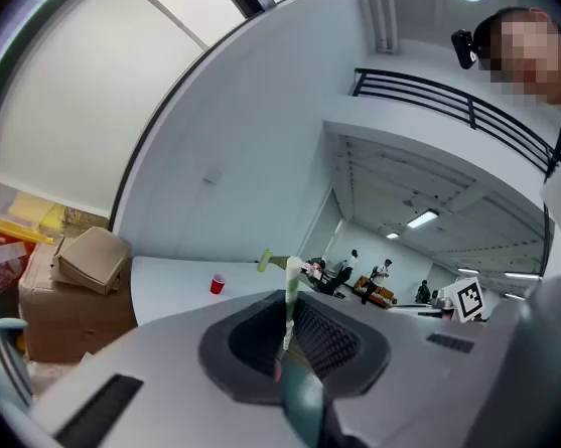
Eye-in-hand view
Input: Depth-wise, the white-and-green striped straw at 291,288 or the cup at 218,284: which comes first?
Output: the white-and-green striped straw
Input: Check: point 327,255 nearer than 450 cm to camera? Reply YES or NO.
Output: NO
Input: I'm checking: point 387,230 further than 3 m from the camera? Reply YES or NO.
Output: YES
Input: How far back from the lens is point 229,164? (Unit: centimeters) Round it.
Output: 86 cm
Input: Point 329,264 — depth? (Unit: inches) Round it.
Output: 229 in
